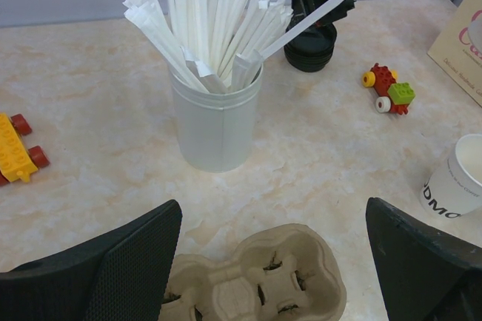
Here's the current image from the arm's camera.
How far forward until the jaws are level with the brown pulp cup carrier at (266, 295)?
roughly 2.9 centimeters
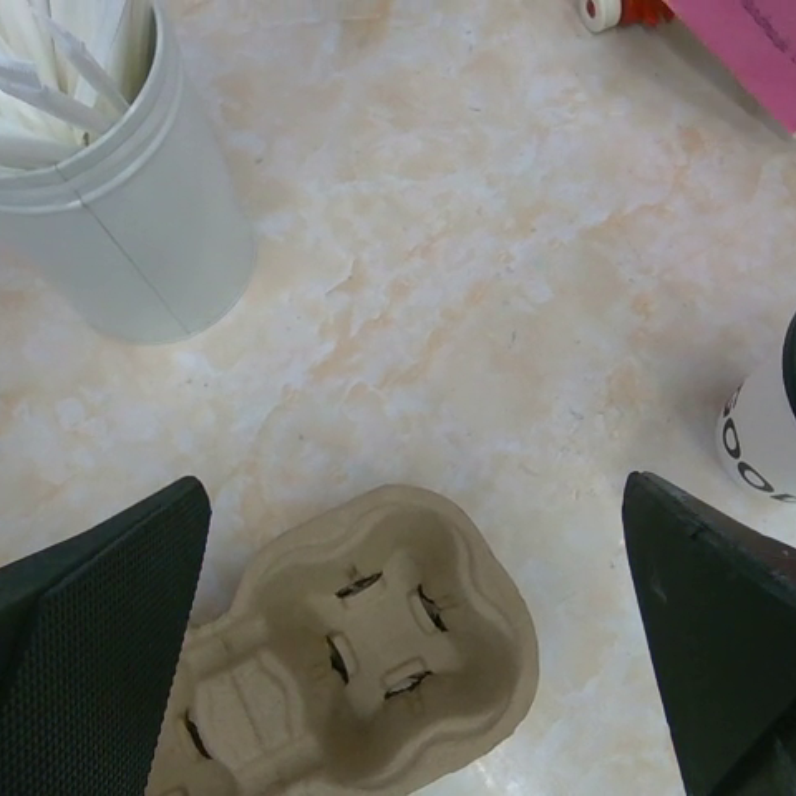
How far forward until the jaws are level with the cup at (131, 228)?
roughly 14.8 centimeters
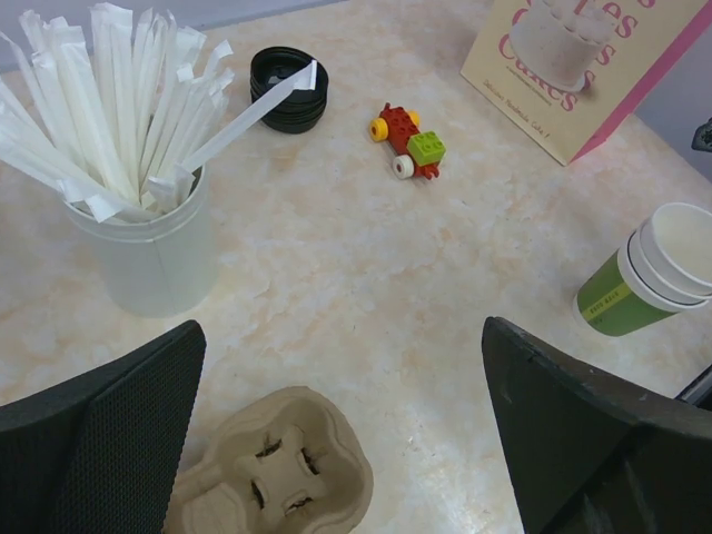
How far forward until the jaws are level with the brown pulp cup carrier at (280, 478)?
roughly 2.9 centimeters
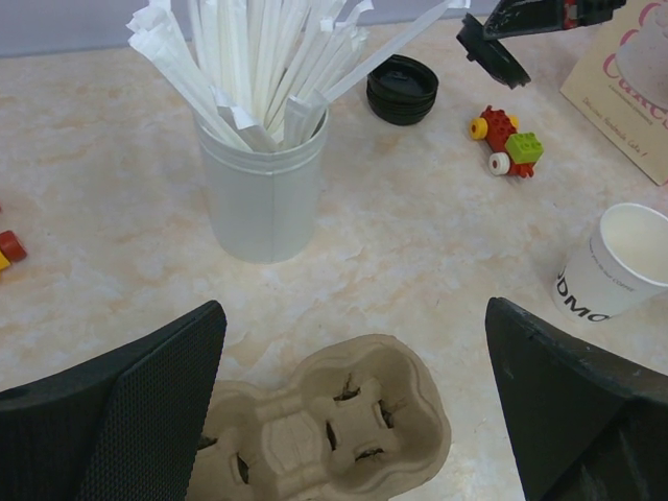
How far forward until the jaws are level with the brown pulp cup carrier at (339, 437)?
roughly 2.7 centimeters
